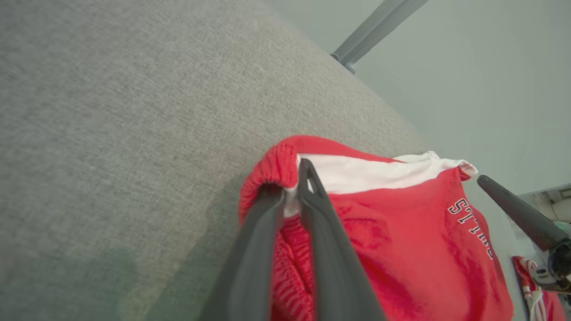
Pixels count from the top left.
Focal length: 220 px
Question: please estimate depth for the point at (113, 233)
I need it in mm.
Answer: The point at (113, 233) sits about 84 mm away.

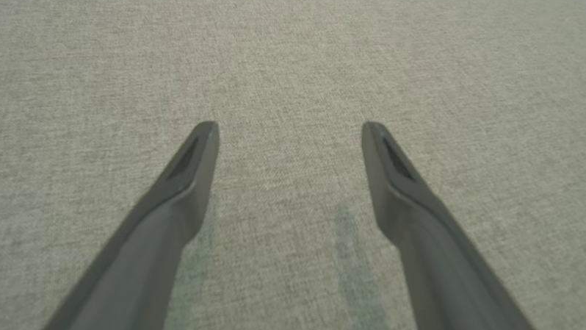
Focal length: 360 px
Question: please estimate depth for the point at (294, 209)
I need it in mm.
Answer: The point at (294, 209) sits about 124 mm away.

